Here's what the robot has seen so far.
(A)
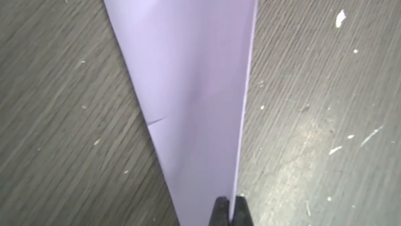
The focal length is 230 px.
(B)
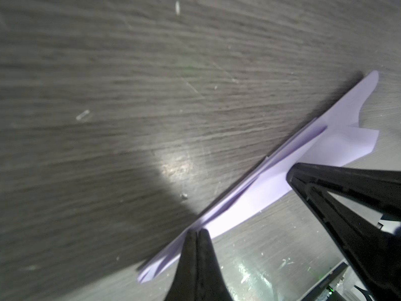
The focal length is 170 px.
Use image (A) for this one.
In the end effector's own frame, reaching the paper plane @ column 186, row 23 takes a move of 21 mm left, 55 mm up and 69 mm forward.
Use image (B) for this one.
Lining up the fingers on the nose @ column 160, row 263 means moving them 18 mm left and 9 mm down.
